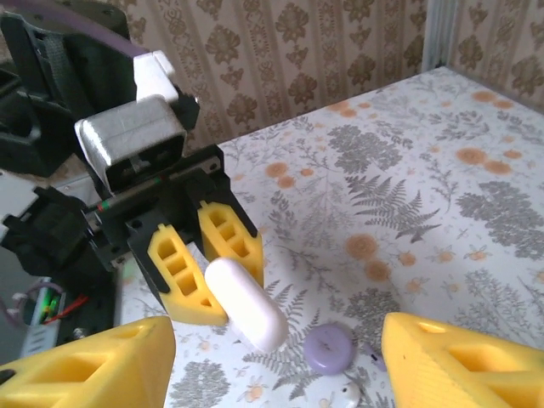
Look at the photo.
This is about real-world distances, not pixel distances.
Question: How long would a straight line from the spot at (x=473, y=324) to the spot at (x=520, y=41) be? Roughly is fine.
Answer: ~53 centimetres

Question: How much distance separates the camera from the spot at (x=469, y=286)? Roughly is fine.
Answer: ~36 centimetres

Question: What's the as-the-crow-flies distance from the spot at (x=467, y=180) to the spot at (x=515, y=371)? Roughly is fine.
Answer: ~47 centimetres

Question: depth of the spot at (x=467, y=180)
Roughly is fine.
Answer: ~47 centimetres

